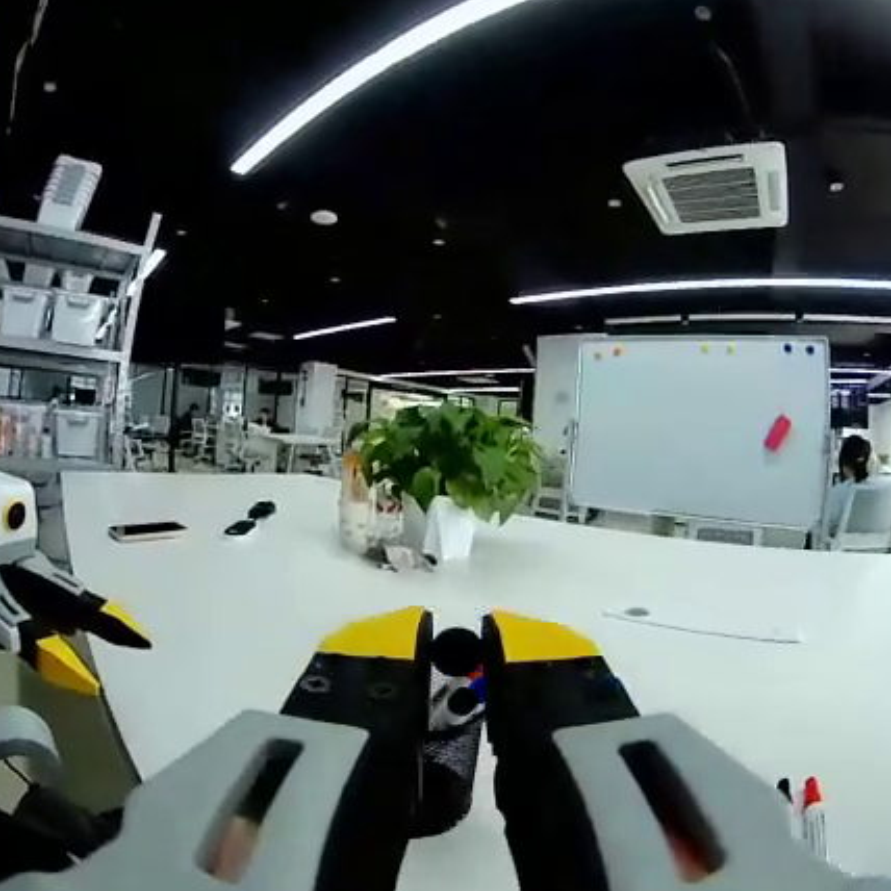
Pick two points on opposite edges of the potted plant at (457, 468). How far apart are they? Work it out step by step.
Actual size ≈ 25.0 cm
Endpoints: (415, 406), (491, 517)
Size in pixels = √((491 - 415)² + (517 - 406)²) = 135 px
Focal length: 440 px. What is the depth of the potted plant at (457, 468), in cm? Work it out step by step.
Depth = focal length · actual size / size in pixels = 440 · 25.0 / 135 = 81.5 cm
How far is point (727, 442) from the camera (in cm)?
115.8
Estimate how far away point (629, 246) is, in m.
3.292
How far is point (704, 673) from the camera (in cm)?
35.0
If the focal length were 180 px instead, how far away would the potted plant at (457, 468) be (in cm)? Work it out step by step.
Depth = focal length · actual size / size in pixels = 180 · 25.0 / 135 = 33.3 cm
